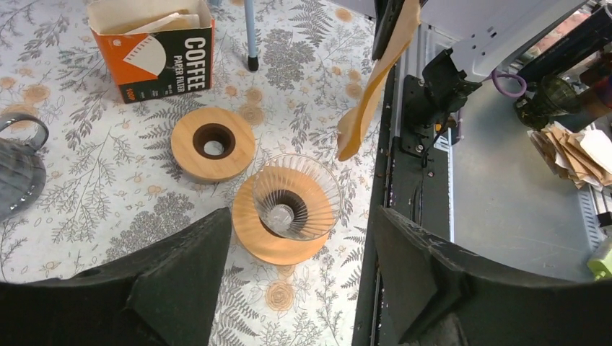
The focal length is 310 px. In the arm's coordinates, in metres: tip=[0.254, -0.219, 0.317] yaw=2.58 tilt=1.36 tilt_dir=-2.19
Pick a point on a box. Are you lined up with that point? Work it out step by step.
Box: pixel (158, 61)
Spot straight below the gripper: (243, 291)
Error right in the picture ~ -0.152 m
Error up in the picture ~ 0.279 m
Picture right, in the arm's axes = (cos(yaw), sin(yaw)) = (cos(2.58), sin(2.58)) = (-0.846, 0.533)
Picture up, in the arm's axes = (-sin(yaw), cos(yaw)) = (-0.533, -0.846)
Move = error right * picture right + error up * picture up = -0.152 * (-0.846, 0.533) + 0.279 * (-0.533, -0.846) = (-0.020, -0.317) m
New position = tip + move = (0.254, -0.219) + (-0.020, -0.317) = (0.234, -0.536) m
Length of the move = sqrt((-0.020)**2 + (-0.317)**2) = 0.318 m
Lined up (within 0.02 m)? 0.318 >= 0.02, so no
